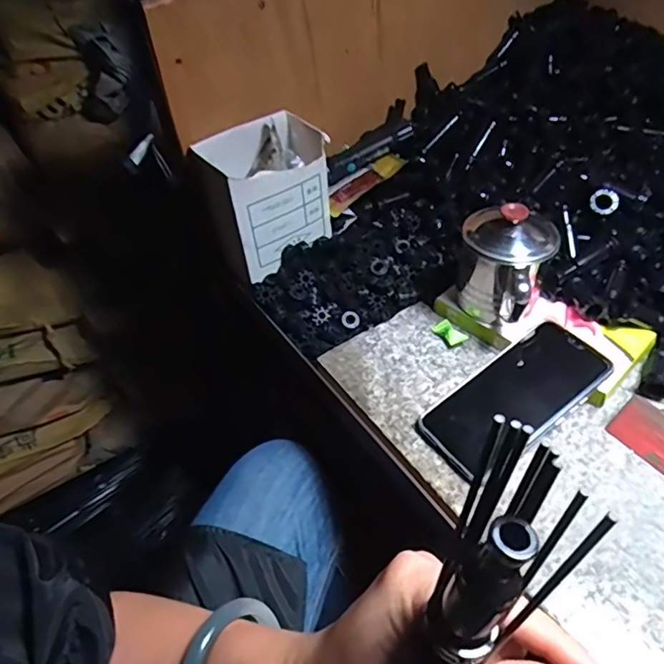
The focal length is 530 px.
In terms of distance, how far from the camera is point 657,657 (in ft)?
1.069

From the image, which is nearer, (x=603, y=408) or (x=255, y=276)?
(x=603, y=408)

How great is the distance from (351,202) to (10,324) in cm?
71.9

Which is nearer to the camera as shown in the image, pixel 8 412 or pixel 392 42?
pixel 392 42

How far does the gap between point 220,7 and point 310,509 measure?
1.616 feet

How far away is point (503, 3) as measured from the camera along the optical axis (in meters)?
0.719

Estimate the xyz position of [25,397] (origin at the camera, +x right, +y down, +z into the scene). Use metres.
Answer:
(-0.673, 0.144, 1.175)

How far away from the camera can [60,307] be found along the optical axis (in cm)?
99.8

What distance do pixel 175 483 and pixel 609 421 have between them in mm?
940

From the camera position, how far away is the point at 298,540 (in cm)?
51.7

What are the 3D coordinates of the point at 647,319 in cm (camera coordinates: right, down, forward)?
(29.0, -1.1, 49.0)

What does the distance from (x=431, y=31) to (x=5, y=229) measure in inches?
28.59

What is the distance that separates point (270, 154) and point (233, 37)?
0.124 meters

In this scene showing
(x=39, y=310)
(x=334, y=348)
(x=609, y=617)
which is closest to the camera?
(x=609, y=617)

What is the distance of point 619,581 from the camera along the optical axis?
0.357 m

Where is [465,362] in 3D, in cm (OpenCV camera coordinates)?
(12.6, 2.9, 50.5)

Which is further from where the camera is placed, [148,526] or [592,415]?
[148,526]

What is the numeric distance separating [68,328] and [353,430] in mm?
602

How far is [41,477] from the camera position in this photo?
1321 mm

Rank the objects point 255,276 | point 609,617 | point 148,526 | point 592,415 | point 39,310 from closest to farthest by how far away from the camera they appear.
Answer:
point 609,617, point 592,415, point 255,276, point 39,310, point 148,526

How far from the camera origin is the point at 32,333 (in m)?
1.030

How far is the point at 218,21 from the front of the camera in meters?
0.507

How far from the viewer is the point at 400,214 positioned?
66.4cm
